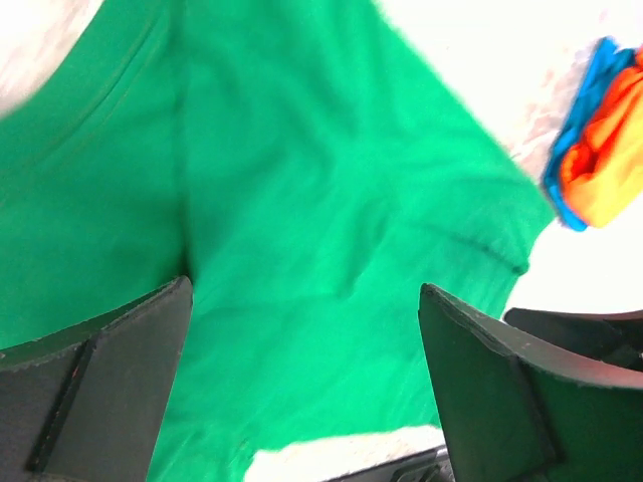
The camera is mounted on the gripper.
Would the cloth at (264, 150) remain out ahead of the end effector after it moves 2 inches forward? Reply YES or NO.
YES
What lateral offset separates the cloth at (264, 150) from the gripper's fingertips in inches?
1.1 inches to the left
